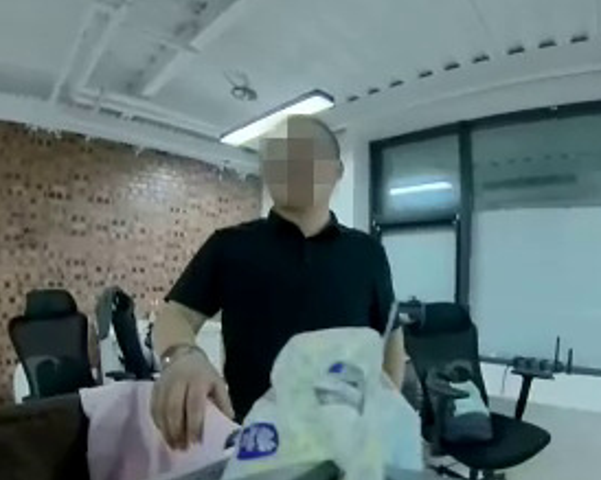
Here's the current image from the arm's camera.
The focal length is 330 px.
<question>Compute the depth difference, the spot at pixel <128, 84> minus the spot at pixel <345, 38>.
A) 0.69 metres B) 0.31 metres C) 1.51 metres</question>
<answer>A) 0.69 metres</answer>
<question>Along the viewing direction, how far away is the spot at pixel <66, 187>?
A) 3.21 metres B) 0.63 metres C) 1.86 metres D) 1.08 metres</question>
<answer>A) 3.21 metres</answer>
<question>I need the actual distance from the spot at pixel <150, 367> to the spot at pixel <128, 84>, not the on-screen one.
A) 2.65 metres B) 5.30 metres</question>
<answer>A) 2.65 metres</answer>
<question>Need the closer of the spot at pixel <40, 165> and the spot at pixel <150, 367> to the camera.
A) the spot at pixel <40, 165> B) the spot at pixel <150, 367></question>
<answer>B) the spot at pixel <150, 367></answer>
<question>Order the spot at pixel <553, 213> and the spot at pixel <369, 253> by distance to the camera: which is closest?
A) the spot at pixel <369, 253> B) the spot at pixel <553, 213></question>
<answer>A) the spot at pixel <369, 253></answer>
